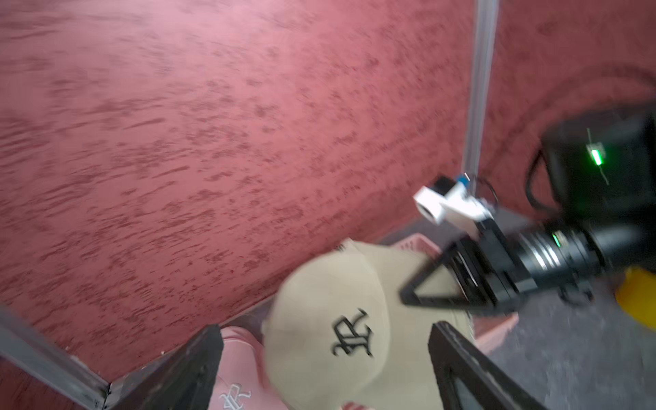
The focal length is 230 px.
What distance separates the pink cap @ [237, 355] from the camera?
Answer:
~0.431 m
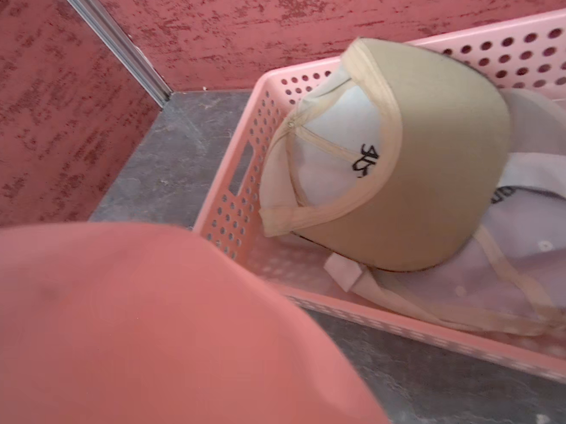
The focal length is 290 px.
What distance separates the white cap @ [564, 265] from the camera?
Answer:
~0.192 m
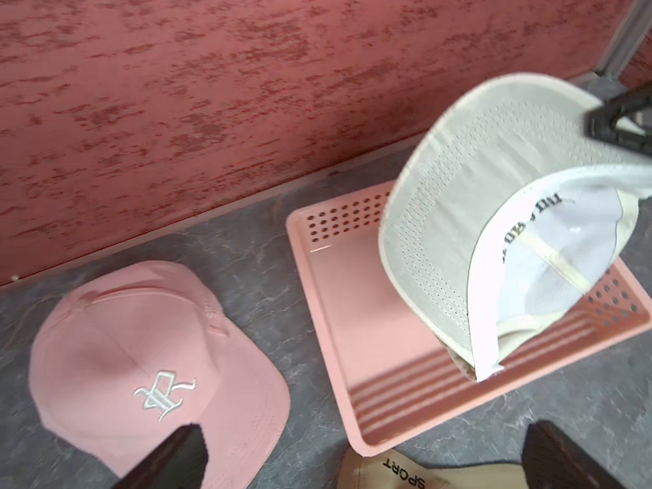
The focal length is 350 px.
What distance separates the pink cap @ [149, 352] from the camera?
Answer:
~0.326 m
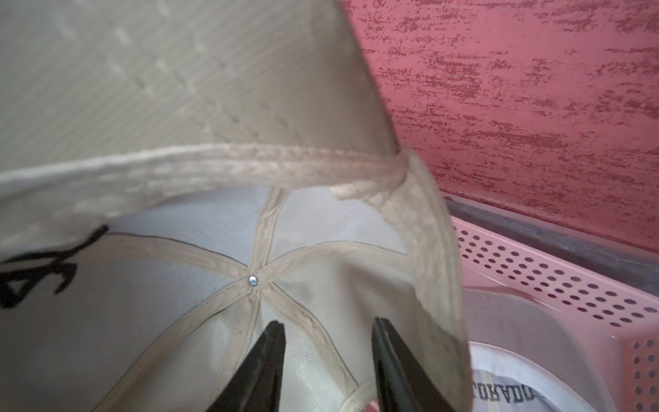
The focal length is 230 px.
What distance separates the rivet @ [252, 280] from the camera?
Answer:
~0.214 m
